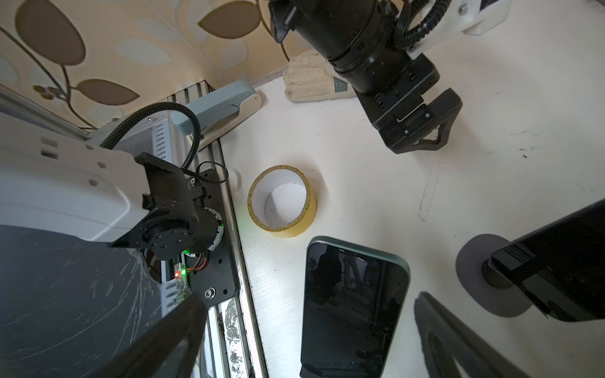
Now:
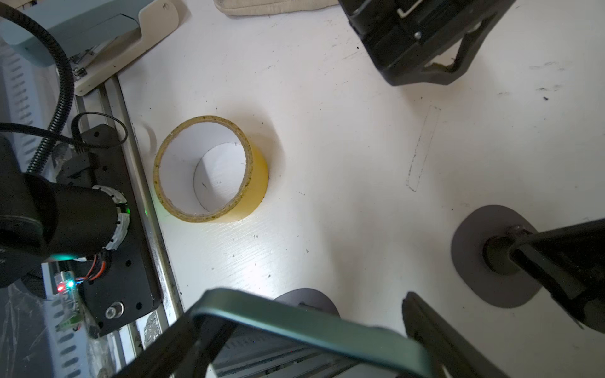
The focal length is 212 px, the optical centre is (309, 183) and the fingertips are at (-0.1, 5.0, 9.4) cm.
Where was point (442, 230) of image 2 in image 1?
[448, 251]
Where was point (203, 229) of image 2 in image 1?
[271, 241]
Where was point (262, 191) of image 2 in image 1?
[312, 217]
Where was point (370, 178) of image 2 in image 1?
[391, 210]
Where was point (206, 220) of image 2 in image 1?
[279, 230]
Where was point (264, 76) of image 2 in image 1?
[315, 139]
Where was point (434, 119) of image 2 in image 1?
[437, 169]
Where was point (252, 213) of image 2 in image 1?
[305, 232]
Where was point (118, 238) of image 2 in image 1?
[216, 243]
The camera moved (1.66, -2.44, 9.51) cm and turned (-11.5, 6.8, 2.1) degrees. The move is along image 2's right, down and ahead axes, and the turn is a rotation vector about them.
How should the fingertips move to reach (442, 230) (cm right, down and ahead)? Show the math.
Match in image 1: (448, 251)
Lens distortion: small
Without the rotation = (448, 251) rotated by (11.5, -6.8, -2.1) degrees = (411, 199)
Shift in x = 411 - 442 = -31 px
Pixels from centre = 411 - 309 = 102 px
Depth = (focal length × move right - pixels from centre × move ahead) / shift = (212 × 1.66 - 102 × 9.51) / (-31) = (351.92 - 970.02) / (-31) = -618.1 / (-31) = 19.9 cm
Right of the camera ≈ 12.4 cm
Down from the camera ≈ 4.2 cm
Offset = (right, down, depth) - fingertips = (12.4, 4.2, 19.9) - (-0.1, 5.0, 9.4) = (12.5, -0.8, 10.5) cm
Between the fingers? no
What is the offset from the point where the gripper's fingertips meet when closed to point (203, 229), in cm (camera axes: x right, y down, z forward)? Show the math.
Match in image 1: (271, 241)
Lens distortion: small
Without the rotation = (271, 241) rotated by (11.5, -6.8, -2.1) degrees = (247, 200)
Shift in x = 247 - 203 = 44 px
Pixels from centre = 247 - 309 = -62 px
Depth = (focal length × move right - pixels from centre × move ahead) / shift = (212 × 1.66 - (-62) × 9.51) / 44 = (351.92 - (-589.62)) / 44 = 941.54 / 44 = 21.4 cm
Right of the camera ≈ -10.8 cm
Down from the camera ≈ 4.4 cm
Offset = (right, down, depth) - fingertips = (-10.8, 4.4, 21.4) - (-0.1, 5.0, 9.4) = (-10.7, -0.6, 12.0) cm
Between the fingers? no
